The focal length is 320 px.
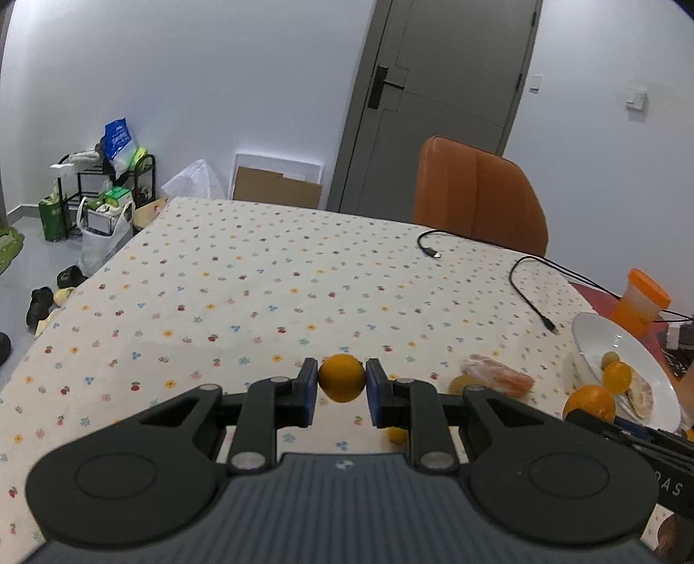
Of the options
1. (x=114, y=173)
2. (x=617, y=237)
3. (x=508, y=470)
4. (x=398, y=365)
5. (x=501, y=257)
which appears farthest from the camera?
(x=114, y=173)

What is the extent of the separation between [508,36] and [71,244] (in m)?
2.756

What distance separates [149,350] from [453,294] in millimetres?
320

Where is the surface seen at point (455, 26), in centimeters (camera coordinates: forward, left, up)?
(116.0, -56.5, 134.1)

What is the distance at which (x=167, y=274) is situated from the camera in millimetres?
282

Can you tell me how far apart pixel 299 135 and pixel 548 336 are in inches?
58.78

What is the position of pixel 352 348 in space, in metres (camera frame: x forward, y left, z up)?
(0.260, -0.007, -0.048)

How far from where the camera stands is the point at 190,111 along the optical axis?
4.401 ft

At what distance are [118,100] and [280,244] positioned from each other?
1751 millimetres

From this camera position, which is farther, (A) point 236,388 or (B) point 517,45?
(B) point 517,45

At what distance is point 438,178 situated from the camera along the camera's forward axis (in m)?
0.573

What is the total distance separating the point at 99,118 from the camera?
4.103 feet

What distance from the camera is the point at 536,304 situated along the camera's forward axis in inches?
15.57

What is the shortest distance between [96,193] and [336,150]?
4.751 feet

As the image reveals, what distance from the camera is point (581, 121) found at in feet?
3.095

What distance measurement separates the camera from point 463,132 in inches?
58.92

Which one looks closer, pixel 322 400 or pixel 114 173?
pixel 322 400

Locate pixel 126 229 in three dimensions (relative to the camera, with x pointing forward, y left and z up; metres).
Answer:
(1.262, 1.036, 0.285)

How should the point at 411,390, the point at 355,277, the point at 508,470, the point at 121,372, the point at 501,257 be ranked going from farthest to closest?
the point at 501,257 → the point at 355,277 → the point at 121,372 → the point at 411,390 → the point at 508,470

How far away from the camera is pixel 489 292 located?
1.293ft

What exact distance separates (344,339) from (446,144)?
20.72 inches

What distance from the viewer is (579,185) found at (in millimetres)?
1002

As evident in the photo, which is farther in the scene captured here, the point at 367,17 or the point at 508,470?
the point at 367,17
